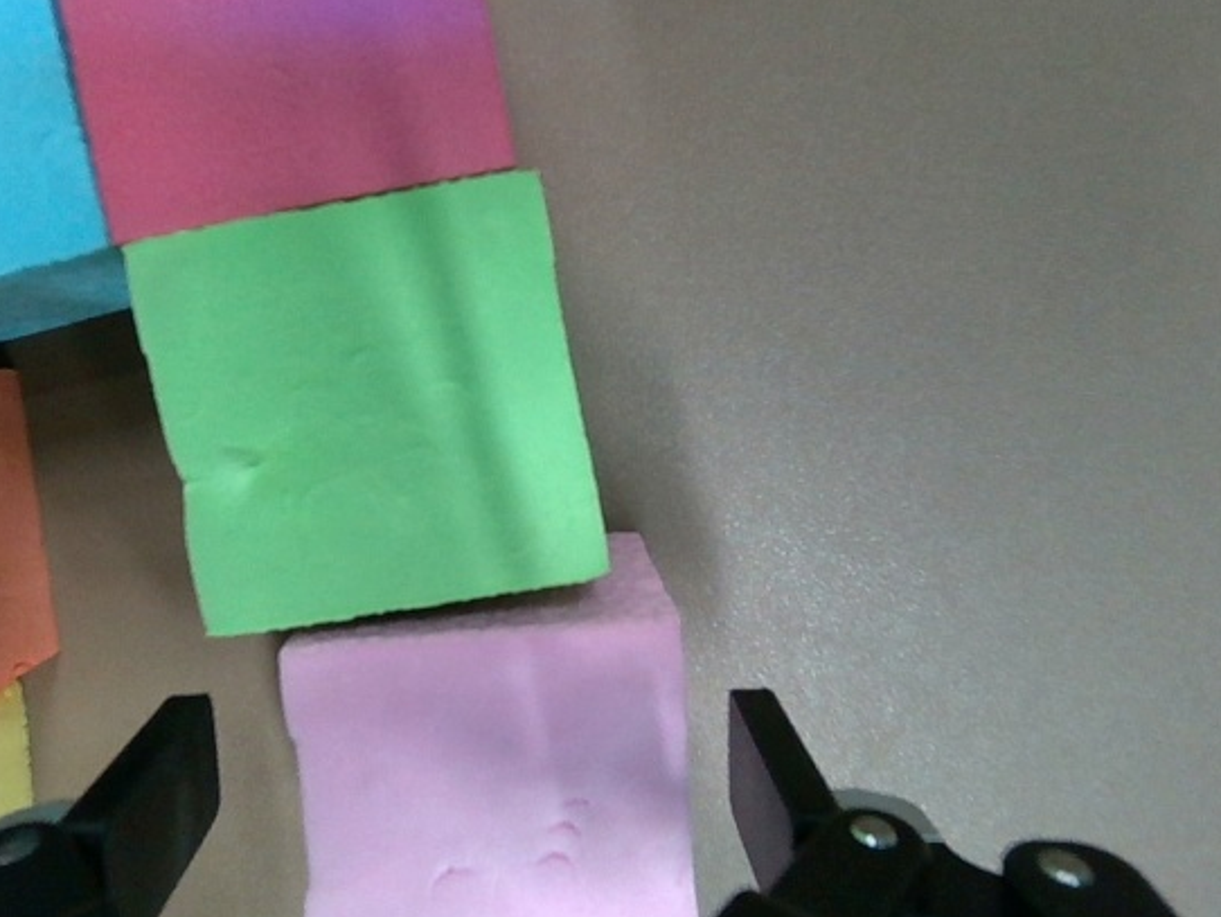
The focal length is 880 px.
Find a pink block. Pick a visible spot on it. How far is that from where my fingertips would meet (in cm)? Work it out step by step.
Where the fingertips would meet: pixel (475, 704), depth ~ 16.4 cm
Pink block: pixel (483, 767), depth ~ 12.5 cm
Forward = object depth - fingertip depth = 12.5 - 16.4 = -3.9 cm
Right of the fingertips ~ 0.4 cm
Down from the fingertips ~ -0.5 cm
Total distance = sqrt(forward**2 + right**2 + down**2) = sqrt((-3.9)**2 + 0.4**2 + (-0.5)**2) = 4.0 cm
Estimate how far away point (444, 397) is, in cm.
12.4
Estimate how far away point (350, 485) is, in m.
0.124
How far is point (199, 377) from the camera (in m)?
0.125
